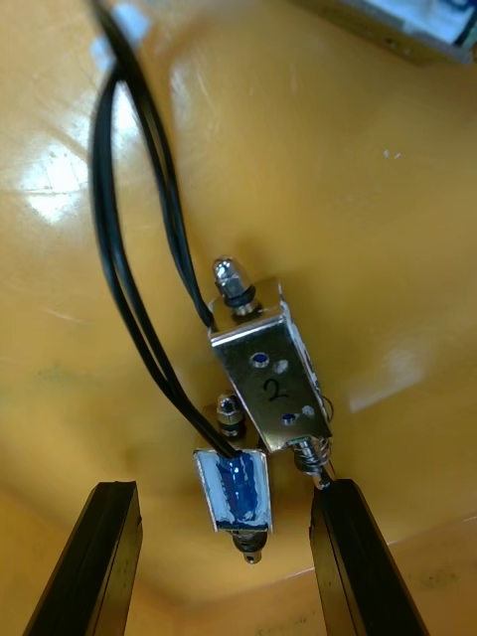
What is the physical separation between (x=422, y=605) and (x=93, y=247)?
0.394 feet

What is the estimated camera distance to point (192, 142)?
65mm

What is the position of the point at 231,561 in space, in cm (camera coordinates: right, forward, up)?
(0.1, 12.6, -8.2)

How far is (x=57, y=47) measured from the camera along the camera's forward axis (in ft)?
0.195

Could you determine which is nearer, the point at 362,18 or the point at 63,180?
the point at 362,18

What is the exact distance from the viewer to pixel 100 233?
0.239 ft

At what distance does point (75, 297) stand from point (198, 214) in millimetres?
32

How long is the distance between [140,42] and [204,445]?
74mm

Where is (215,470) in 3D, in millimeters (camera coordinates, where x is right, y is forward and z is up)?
(-3, 85, -35)

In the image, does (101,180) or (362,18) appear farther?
(101,180)

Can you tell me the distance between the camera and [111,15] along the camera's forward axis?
57mm

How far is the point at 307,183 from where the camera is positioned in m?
0.067

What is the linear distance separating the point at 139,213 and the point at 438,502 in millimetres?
104

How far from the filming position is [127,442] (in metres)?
0.102

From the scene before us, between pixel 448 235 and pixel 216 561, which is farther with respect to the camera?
pixel 216 561

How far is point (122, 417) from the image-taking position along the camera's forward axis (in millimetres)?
98

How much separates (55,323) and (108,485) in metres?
0.042

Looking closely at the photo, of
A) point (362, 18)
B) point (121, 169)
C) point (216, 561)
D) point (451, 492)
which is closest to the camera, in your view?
point (362, 18)

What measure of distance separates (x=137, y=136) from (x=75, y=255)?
0.027 metres

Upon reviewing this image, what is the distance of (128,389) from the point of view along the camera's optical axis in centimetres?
9.3

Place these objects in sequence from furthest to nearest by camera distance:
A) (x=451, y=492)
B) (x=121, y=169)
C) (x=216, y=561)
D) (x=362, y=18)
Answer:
(x=216, y=561)
(x=451, y=492)
(x=121, y=169)
(x=362, y=18)

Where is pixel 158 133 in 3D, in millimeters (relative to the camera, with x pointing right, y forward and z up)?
(-12, 64, 29)

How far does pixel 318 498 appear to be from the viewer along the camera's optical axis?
0.087 meters
